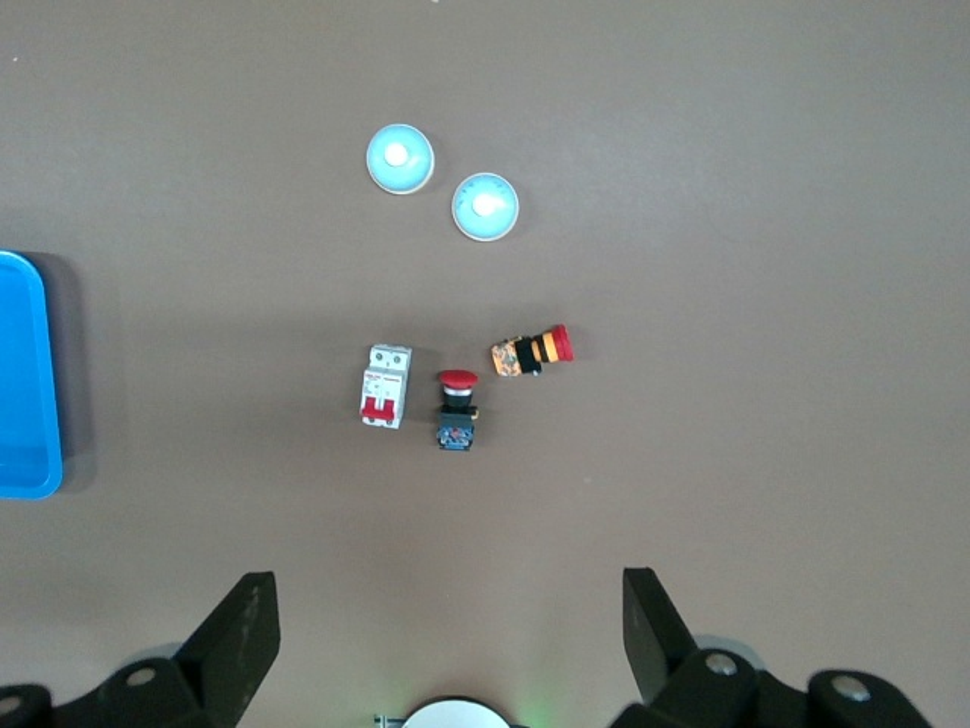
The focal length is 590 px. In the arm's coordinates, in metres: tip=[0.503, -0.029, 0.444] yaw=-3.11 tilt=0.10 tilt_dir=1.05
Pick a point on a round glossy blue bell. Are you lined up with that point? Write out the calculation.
Round glossy blue bell: at (399, 150)
Where the gripper would land: (496, 337)
Offset right in the picture: about -0.086 m
Offset up in the picture: about 0.177 m
Picture right, in the arm's axes = (cos(yaw), sin(yaw)) = (cos(-3.11), sin(-3.11)) = (-1.000, -0.032)
Picture up, in the arm's axes = (-sin(yaw), cos(yaw)) = (0.032, -1.000)
Move = offset right * picture right + offset up * picture up = -0.086 * (-1.000, -0.032) + 0.177 * (0.032, -1.000) = (0.092, -0.174) m
New position = tip + move = (0.503, -0.029) + (0.092, -0.174) = (0.595, -0.203) m
Distance to move = sqrt(0.092^2 + (-0.174)^2) = 0.197 m
Lined up (within 0.02 m)? 0.197 >= 0.02, so no
